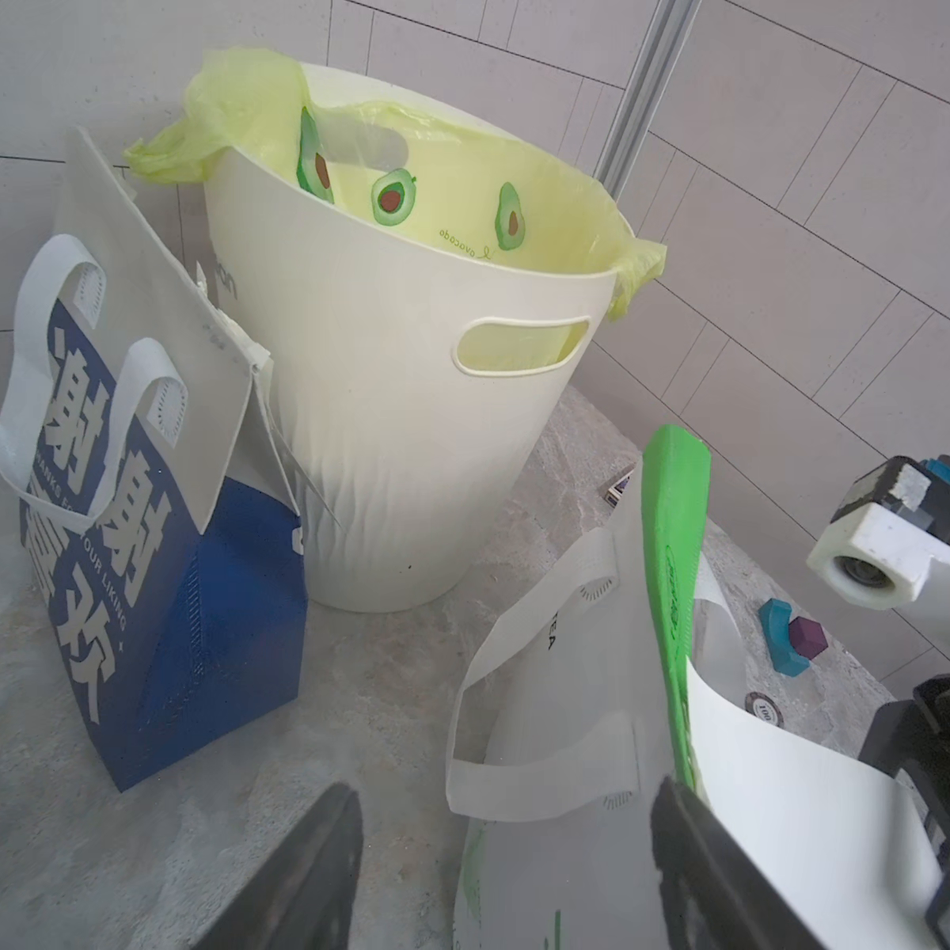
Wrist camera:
For the fingers to line up with the blue bag located at (x=200, y=642), the hand should shift 6.2 inches to the left.
